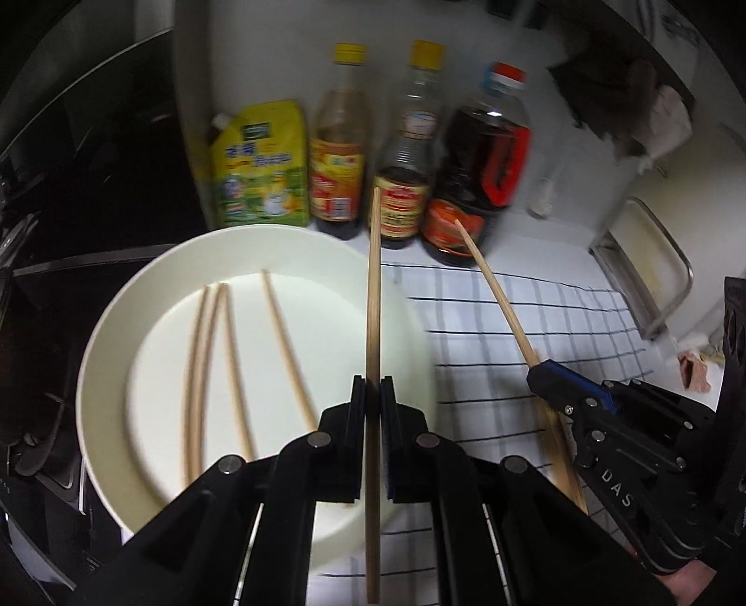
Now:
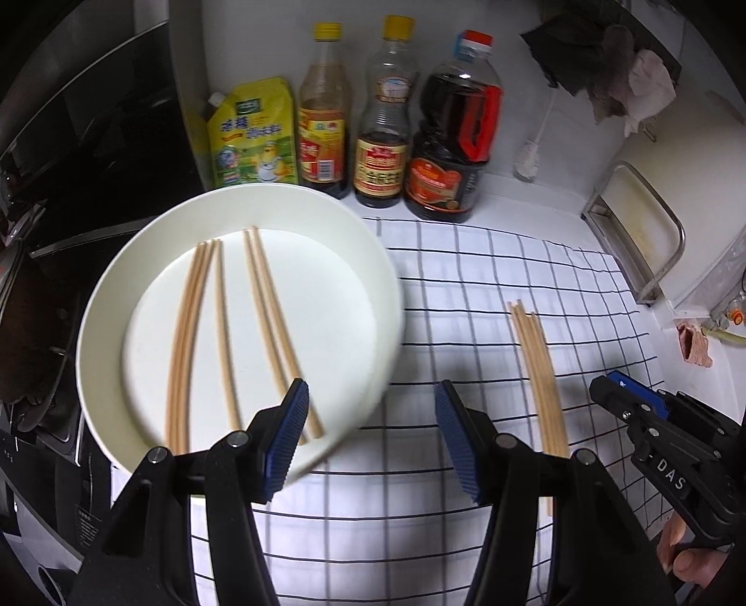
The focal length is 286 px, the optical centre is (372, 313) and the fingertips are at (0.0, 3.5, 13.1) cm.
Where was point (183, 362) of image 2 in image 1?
[194, 417]
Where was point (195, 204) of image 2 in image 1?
[200, 243]
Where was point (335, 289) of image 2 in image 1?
[357, 346]
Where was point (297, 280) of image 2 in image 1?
[314, 332]
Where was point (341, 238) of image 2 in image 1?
[363, 292]
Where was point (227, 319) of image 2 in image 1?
[240, 370]
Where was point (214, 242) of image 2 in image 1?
[222, 285]
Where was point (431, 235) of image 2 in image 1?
[451, 283]
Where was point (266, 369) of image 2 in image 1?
[287, 429]
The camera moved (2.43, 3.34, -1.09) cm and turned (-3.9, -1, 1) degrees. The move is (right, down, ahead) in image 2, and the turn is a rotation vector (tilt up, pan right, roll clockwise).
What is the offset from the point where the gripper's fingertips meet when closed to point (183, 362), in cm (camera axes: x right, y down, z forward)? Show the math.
Match in image 1: (194, 417)
Lens distortion: too large to triangulate
Depth ≈ 20.6 cm
Right of the camera ≈ -16.4 cm
Down from the camera ≈ 4.3 cm
From the fingertips = (right, down, depth) - fingertips = (-16.4, 4.3, 20.6) - (0.0, 3.5, 13.1) = (-16.4, 0.8, 7.5) cm
If I closed now, would that point be between the fingertips? no
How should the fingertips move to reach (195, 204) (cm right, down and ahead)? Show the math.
Match in image 1: (200, 243)
Lens distortion: too large to triangulate
Depth ≈ 24.6 cm
Right of the camera ≈ -18.9 cm
Down from the camera ≈ -11.5 cm
From the fingertips = (right, down, depth) - fingertips = (-18.9, -11.5, 24.6) - (0.0, 3.5, 13.1) = (-18.9, -15.0, 11.5) cm
If I closed now, would that point be between the fingertips? no
